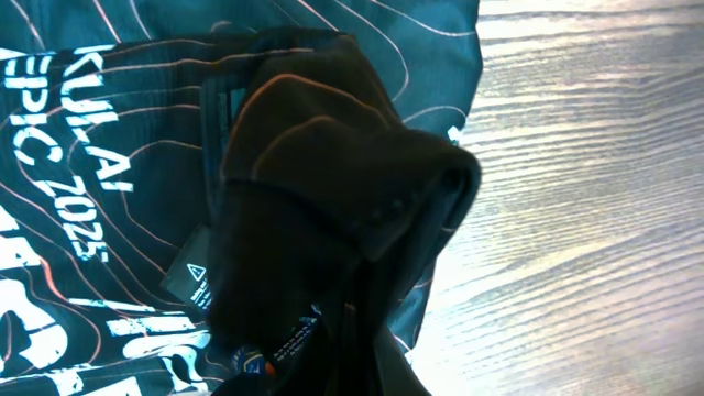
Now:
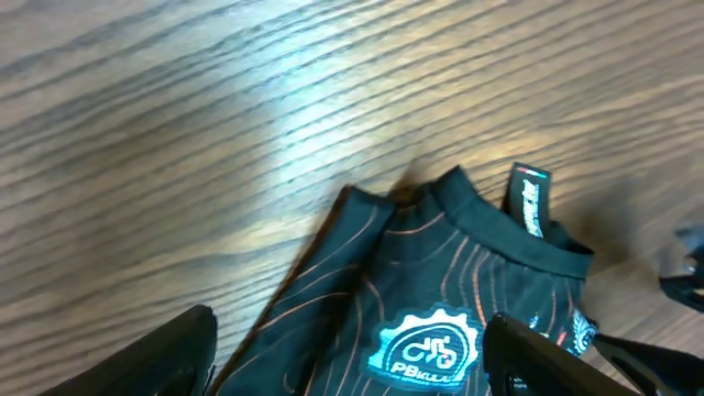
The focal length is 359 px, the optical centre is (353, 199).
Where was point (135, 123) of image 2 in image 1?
out of view
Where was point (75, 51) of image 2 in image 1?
out of view
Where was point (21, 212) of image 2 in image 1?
out of view
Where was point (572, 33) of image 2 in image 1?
out of view
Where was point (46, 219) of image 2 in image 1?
out of view
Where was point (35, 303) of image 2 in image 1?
out of view
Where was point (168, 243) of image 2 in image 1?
out of view
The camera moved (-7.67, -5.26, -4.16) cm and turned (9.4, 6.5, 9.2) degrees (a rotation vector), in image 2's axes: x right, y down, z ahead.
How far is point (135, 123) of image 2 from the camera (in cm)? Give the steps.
Match in image 1: out of view, so can't triangulate
Estimated depth ~ 14.1 cm
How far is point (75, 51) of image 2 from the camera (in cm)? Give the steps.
Match in image 1: out of view, so can't triangulate
Estimated depth ~ 13.1 cm
